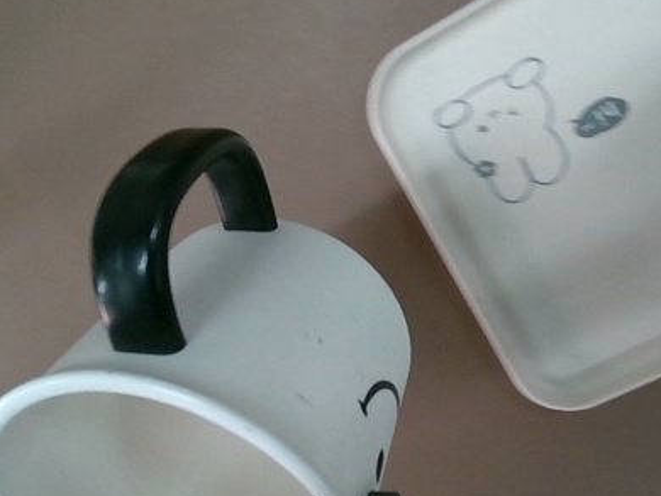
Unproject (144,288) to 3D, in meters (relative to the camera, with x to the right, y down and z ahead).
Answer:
(-0.034, 0.008, 0.124)

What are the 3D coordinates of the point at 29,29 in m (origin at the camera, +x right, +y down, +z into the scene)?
(-0.158, -0.115, 0.370)

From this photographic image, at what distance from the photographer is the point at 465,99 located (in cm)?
33.4

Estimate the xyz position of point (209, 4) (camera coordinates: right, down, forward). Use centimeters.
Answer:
(-6.1, -12.4, 34.9)

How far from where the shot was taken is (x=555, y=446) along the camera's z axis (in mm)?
372

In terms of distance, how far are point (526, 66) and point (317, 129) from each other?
0.112 m

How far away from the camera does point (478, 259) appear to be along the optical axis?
353 mm

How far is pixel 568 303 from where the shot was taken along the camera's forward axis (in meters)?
0.349

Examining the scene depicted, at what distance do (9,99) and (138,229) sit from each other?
0.998 feet

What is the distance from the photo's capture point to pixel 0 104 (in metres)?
0.384

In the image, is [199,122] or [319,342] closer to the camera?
[319,342]

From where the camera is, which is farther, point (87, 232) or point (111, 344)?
point (87, 232)

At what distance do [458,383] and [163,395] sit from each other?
0.275 metres

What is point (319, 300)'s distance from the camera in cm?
16.1

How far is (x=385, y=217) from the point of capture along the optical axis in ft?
1.176

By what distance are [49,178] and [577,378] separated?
319 millimetres

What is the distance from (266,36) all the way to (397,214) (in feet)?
0.373

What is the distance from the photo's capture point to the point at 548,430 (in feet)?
1.214

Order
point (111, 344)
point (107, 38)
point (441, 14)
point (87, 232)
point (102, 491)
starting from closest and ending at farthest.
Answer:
point (111, 344) < point (102, 491) < point (441, 14) < point (107, 38) < point (87, 232)

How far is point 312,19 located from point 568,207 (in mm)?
163

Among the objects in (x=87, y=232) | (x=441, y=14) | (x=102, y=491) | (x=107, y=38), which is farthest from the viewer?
(x=87, y=232)

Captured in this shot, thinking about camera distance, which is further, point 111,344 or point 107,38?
point 107,38

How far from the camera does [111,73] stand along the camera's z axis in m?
0.368
